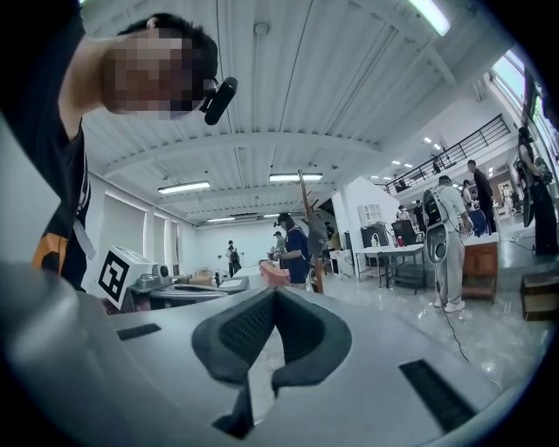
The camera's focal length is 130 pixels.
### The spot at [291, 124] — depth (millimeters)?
1759 millimeters from the camera.

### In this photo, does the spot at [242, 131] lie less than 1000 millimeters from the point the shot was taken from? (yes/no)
no

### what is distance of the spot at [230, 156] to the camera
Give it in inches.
The depth is 90 inches.

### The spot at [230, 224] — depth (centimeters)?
I'd say 447 centimeters.

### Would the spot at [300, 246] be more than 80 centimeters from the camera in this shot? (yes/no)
yes

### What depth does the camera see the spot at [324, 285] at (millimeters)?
3198 millimeters, roughly.

